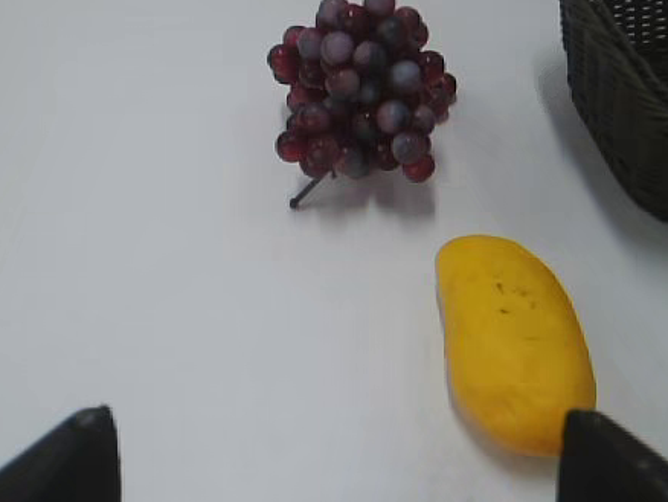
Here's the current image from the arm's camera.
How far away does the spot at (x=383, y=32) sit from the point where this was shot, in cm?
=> It's 42.6 centimeters away.
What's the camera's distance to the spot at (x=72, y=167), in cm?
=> It's about 49.2 centimeters away.
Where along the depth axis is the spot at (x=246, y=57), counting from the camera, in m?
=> 0.566 meters.
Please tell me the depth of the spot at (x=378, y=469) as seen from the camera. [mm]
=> 359 millimeters or so.
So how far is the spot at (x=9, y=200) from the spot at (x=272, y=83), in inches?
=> The distance is about 7.8 inches.
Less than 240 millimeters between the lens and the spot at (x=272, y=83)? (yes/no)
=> No.
